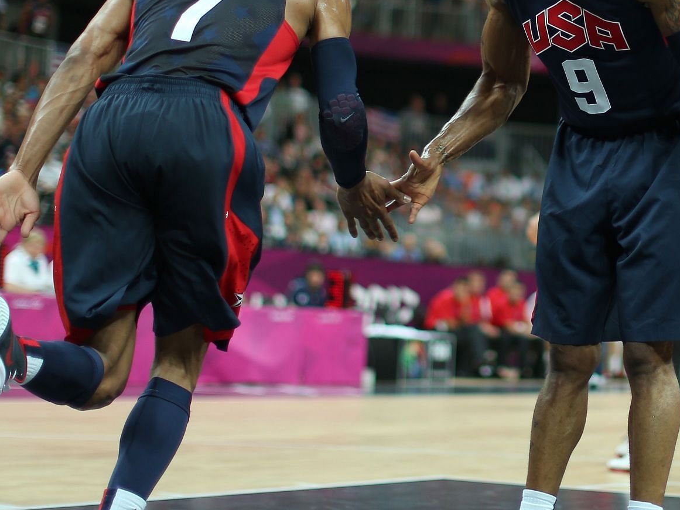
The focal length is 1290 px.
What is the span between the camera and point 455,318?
1872 cm

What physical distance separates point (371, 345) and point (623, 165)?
12.8 m

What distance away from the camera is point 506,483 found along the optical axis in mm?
6610

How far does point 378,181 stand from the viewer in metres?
4.27

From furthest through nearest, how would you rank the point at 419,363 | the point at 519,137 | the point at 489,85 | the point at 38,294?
1. the point at 519,137
2. the point at 419,363
3. the point at 38,294
4. the point at 489,85

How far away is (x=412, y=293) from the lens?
20.6 metres

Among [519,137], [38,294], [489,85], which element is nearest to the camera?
[489,85]

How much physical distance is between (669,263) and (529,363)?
51.8ft

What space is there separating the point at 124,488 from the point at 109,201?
0.77 meters

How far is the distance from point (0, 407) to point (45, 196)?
5673mm

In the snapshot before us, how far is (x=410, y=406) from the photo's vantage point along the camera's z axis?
41.7 ft

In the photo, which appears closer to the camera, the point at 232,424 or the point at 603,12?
the point at 603,12

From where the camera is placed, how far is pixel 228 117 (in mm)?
3574

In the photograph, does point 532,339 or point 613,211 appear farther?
point 532,339

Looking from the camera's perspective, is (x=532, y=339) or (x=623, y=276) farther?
(x=532, y=339)

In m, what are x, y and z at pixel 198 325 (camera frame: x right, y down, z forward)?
(-0.40, 0.20, 3.65)

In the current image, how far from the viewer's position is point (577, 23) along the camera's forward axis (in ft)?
13.3

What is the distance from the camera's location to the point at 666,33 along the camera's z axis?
12.7 feet

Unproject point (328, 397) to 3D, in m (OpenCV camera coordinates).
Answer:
(-0.12, 1.49, 13.51)

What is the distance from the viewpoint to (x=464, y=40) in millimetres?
29754

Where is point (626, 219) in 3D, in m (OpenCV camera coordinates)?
(0.89, -0.11, 3.96)

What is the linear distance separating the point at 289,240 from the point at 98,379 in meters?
15.9

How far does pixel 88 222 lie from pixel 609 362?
1669 cm
